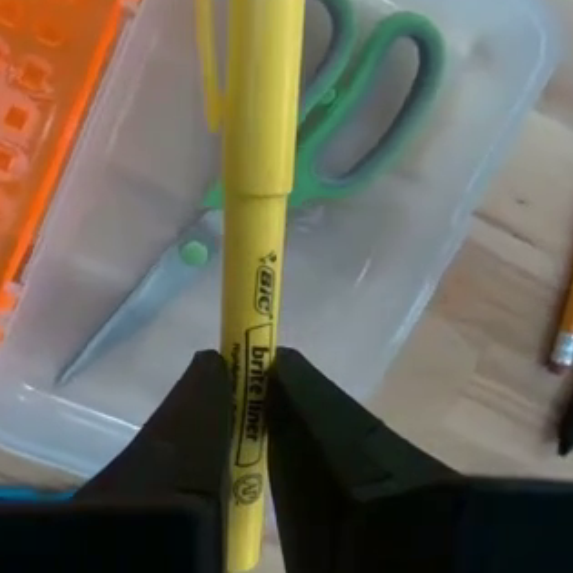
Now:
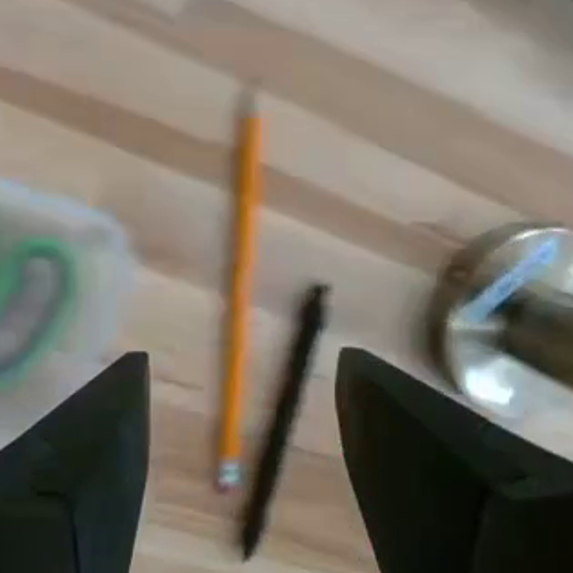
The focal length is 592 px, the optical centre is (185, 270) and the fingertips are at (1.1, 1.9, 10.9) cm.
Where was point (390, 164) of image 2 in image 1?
out of view
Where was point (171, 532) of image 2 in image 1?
[484, 410]
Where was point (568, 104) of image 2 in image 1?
out of view
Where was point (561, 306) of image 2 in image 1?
out of view
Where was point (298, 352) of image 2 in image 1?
out of view
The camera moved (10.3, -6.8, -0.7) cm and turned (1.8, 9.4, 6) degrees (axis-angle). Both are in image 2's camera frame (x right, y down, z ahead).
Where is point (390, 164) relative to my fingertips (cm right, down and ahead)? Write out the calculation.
In image 1: out of view, so can't triangulate
Depth ≈ 26.8 cm
Right of the camera = (x - centre x) × depth / focal length = (390 - 185) × 26.8 / 592 = 9.3 cm
Down from the camera = (y - centre y) × depth / focal length = (164 - 270) × 26.8 / 592 = -4.8 cm
From the fingertips = (right, down, depth) - fingertips = (9.3, -4.8, 26.8) - (1.1, 1.9, 10.9) = (8.2, -6.7, 15.9) cm
Is that point where the fingertips would close? no
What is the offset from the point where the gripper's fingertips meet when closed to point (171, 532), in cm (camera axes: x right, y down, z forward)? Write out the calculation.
In image 1: (484, 410)
Lens distortion: small
Without the rotation = (484, 410) rotated by (-1.8, -9.4, -6) degrees = (385, 394)
Shift in x = 385 - 171 = 214 px
Pixels from centre = 385 - 185 = 200 px
Depth = (focal length × move right - pixels from centre × move ahead) / shift = (592 × 10.3 - 200 × (-0.7)) / 214 = (6097.6 - (-140)) / 214 = 6237.6 / 214 = 29.1 cm
Right of the camera = (x - centre x) × depth / focal length = (171 - 185) × 29.1 / 592 = -0.7 cm
Down from the camera = (y - centre y) × depth / focal length = (532 - 270) × 29.1 / 592 = 12.9 cm
From the fingertips = (right, down, depth) - fingertips = (-0.7, 12.9, 29.1) - (1.1, 1.9, 10.9) = (-1.8, 11.0, 18.2) cm
Is that point where the fingertips would close? no
